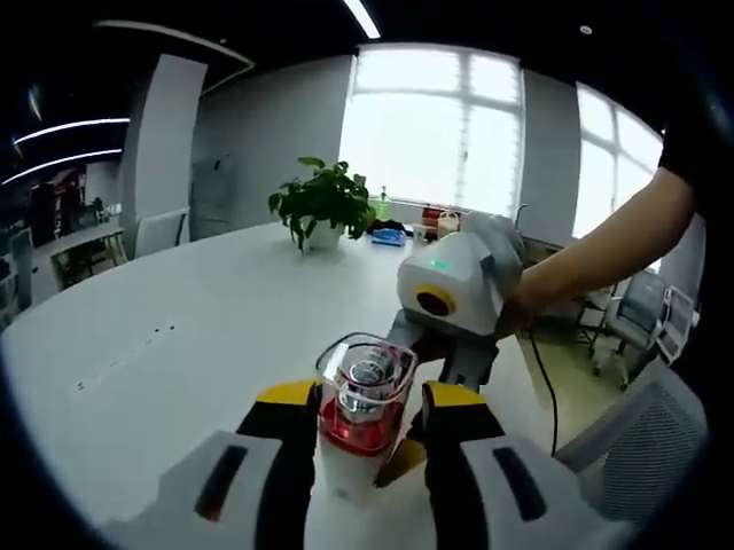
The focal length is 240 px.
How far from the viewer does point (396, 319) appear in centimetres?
20.4

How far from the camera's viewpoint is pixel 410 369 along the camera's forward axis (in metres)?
0.107

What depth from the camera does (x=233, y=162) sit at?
2483mm

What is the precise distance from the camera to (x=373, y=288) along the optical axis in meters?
0.599

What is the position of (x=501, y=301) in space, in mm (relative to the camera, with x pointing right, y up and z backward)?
(87, -18, -144)

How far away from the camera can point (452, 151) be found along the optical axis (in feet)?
6.454

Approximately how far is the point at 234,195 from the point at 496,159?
9.928 feet

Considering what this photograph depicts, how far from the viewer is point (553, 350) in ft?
5.342

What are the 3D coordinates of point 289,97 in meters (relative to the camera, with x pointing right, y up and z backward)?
(-0.941, 2.027, -2.116)

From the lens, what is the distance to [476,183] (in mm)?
2001

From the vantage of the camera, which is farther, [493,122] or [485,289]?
[493,122]

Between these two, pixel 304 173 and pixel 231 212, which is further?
pixel 231 212

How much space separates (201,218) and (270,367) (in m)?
3.585

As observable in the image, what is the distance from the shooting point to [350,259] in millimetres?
809

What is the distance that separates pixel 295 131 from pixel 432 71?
1.599 m

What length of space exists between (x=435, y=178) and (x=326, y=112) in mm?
1332
